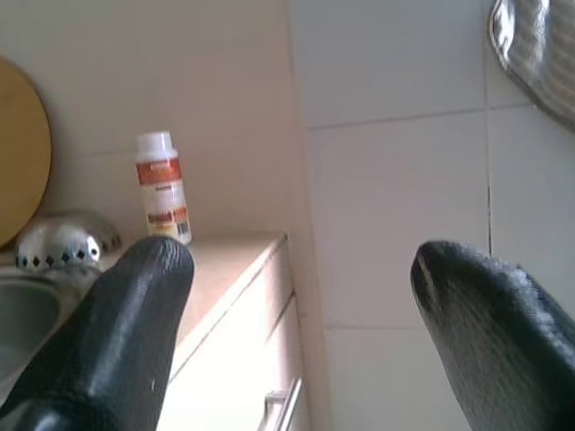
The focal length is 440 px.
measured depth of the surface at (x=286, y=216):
55.8 centimetres.
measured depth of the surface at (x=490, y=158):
48.3 centimetres.
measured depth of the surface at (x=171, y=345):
8.6 centimetres.
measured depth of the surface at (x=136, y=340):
6.6 centimetres.
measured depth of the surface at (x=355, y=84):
50.6 centimetres.
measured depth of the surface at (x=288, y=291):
56.2 centimetres.
